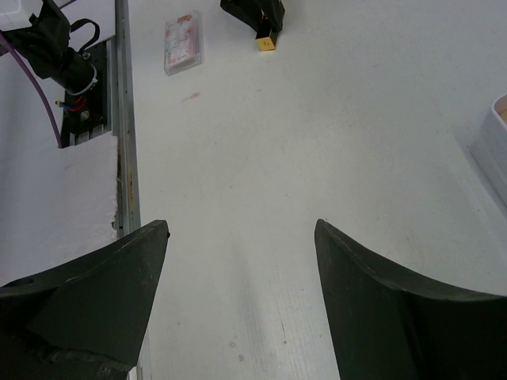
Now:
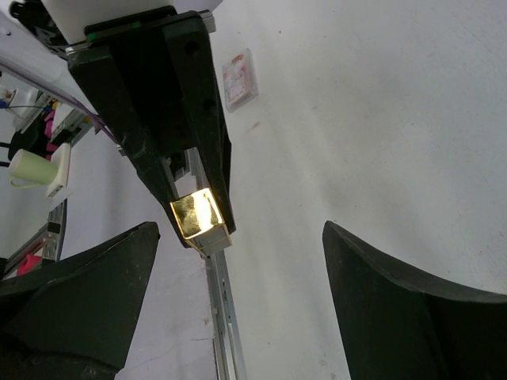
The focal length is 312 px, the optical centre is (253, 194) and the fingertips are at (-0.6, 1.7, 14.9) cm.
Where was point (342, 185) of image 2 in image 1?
[276, 173]
